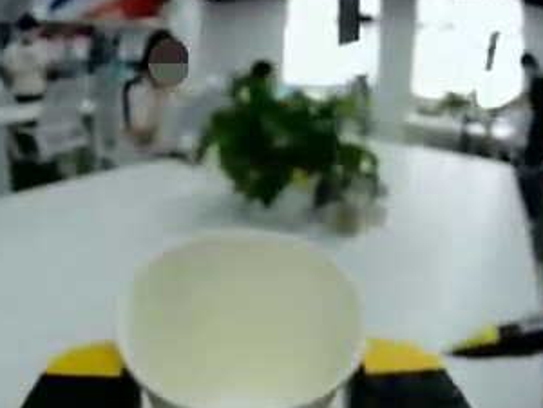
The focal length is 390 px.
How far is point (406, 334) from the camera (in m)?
0.470
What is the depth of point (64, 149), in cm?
269.1
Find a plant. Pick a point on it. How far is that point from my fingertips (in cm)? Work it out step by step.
Where the fingertips would meet: at (224, 324), depth ≈ 12.4 cm
Plant: at (270, 138), depth ≈ 70.5 cm
Ahead = object depth − fingertip depth = 70.5 − 12.4 = 58.1 cm
Right of the fingertips ≈ 7.4 cm
Down from the fingertips ≈ -11.7 cm
Total distance = √(ahead² + right² + down²) = √(58.1² + 7.4² + (-11.7)²) = 59.7 cm
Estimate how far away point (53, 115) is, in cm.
261.4
